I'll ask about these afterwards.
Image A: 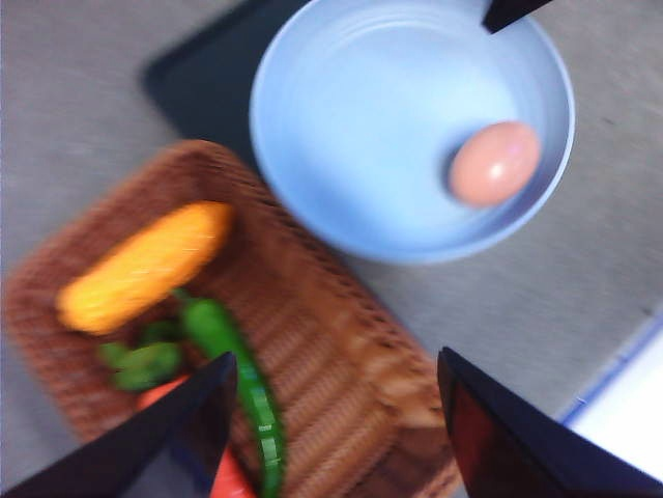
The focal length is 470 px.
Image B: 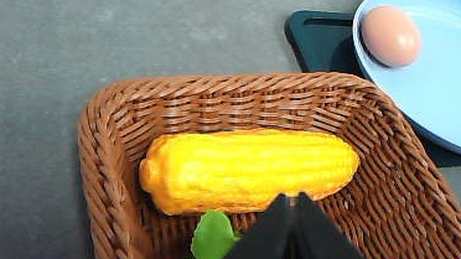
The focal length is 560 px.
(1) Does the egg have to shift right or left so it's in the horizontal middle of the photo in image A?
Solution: Left.
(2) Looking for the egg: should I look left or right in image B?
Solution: Right.
